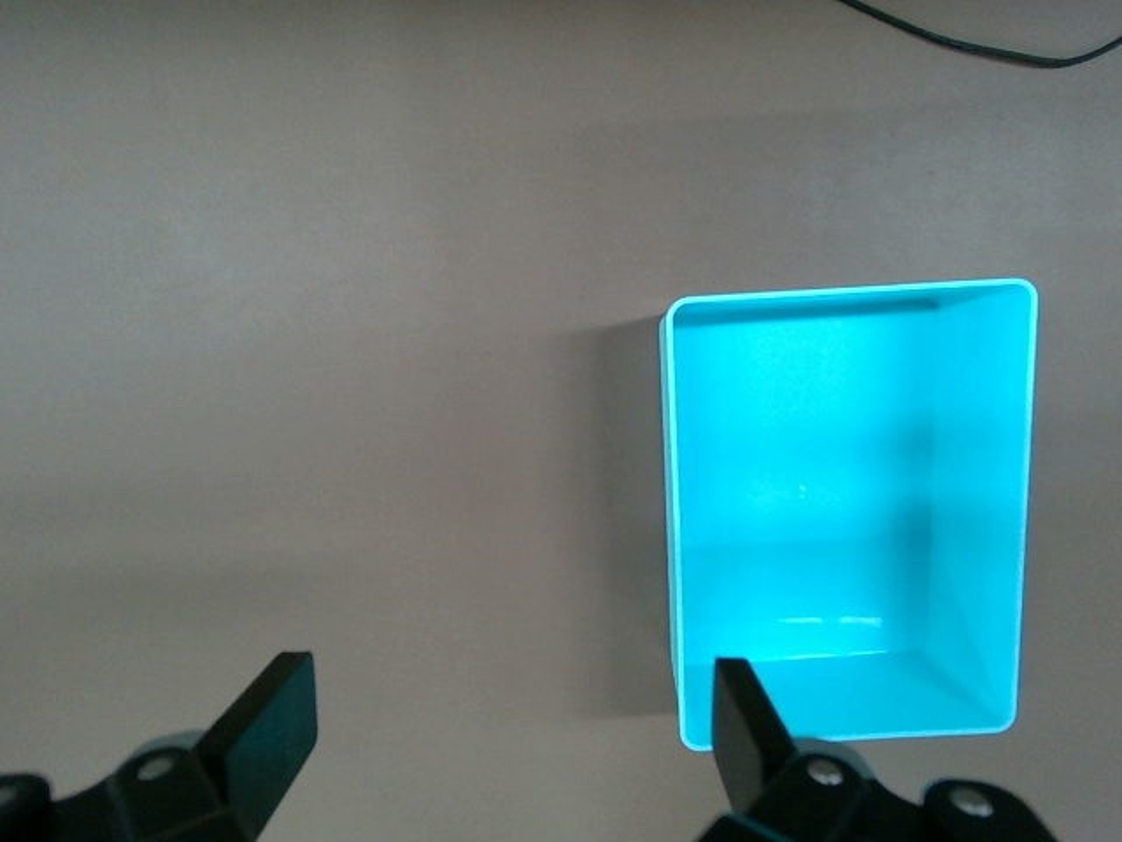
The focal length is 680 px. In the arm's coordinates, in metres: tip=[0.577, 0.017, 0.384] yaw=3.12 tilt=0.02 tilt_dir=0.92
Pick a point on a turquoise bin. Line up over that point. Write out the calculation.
Turquoise bin: at (847, 428)
Spot straight below the gripper: (551, 439)
Error right in the image ≈ 0.233 m
Error up in the image ≈ 0.004 m
Image right, in the arm's axes = (cos(yaw), sin(yaw)) = (cos(3.12), sin(3.12)) = (-1.000, 0.022)
Image up, in the arm's axes = (-sin(yaw), cos(yaw)) = (-0.022, -1.000)
Move = error right * image right + error up * image up = 0.233 * (-1.000, 0.022) + 0.004 * (-0.022, -1.000) = (-0.233, 0.001) m
Target = tip + move = (0.577, 0.017) + (-0.233, 0.001) = (0.344, 0.018) m
Distance to move = sqrt((-0.233)^2 + 0.001^2) = 0.233 m
Already lined up (within 0.02 m)? 0.233 >= 0.02, so no
